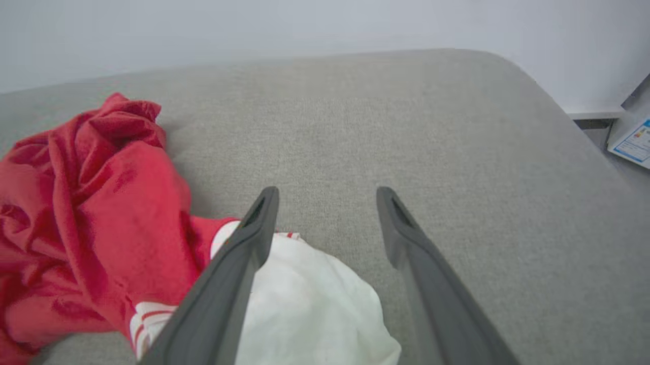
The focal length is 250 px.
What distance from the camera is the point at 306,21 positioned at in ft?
1.630

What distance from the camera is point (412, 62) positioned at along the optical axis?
1.135 feet

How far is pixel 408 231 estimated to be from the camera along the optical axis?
0.081 m

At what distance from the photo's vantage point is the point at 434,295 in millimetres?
63

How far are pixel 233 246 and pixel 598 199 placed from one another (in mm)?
286

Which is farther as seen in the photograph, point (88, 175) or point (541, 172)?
point (541, 172)

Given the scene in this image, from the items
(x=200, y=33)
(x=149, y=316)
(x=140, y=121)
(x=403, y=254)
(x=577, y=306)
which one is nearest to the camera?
(x=403, y=254)

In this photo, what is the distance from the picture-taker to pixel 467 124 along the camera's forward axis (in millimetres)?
255

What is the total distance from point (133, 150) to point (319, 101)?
0.188 metres

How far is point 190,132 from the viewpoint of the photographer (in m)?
0.267

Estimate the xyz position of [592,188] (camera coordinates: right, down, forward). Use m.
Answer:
(0.233, 0.008, 0.204)

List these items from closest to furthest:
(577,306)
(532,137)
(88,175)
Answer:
(577,306) → (88,175) → (532,137)

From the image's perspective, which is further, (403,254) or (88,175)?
(88,175)

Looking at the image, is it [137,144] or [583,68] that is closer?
[137,144]

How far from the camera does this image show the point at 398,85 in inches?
12.04

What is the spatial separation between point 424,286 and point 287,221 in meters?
0.139

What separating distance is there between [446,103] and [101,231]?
0.331 m

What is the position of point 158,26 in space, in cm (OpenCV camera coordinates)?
(-34.5, -31.8, 49.8)

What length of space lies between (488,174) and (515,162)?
3.5 cm

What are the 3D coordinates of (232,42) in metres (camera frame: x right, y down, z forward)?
(-0.197, -0.295, 0.527)

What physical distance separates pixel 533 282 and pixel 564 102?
73.3cm

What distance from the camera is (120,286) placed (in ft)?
0.448

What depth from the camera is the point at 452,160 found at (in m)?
0.225
